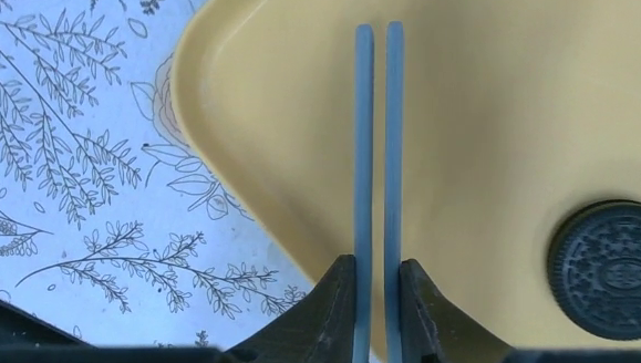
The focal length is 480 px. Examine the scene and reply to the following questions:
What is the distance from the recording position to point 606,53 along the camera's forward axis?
0.488 feet

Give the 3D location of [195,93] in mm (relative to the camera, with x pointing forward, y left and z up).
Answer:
(186, 45, 32)

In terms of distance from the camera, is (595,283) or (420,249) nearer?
(595,283)

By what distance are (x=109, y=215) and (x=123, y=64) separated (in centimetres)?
5.9

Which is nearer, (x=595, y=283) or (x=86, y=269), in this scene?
(x=595, y=283)

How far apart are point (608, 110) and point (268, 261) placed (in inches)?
5.22

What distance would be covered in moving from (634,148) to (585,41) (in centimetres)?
3.9

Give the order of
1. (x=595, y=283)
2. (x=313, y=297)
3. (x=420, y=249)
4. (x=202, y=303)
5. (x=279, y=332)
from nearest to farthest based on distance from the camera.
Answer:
1. (x=279, y=332)
2. (x=313, y=297)
3. (x=595, y=283)
4. (x=420, y=249)
5. (x=202, y=303)

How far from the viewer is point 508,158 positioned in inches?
6.24

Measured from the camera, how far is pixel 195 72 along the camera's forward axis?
18.5 centimetres

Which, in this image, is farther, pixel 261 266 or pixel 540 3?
pixel 261 266

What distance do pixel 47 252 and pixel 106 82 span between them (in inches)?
2.97

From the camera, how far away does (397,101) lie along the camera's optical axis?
152 millimetres

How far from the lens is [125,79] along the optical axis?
19.6 centimetres

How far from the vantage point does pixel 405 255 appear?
0.17 metres

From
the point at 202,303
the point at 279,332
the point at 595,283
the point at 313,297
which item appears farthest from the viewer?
the point at 202,303

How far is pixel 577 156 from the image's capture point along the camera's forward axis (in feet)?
0.50

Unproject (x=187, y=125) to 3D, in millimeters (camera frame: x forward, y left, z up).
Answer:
(184, 48, 20)

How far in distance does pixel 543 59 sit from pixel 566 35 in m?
0.01

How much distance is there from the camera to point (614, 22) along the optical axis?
148 millimetres

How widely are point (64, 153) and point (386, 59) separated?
0.14m

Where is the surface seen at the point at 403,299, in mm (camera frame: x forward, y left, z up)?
(123, -22, -31)

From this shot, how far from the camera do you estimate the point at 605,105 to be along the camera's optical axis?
15.0cm
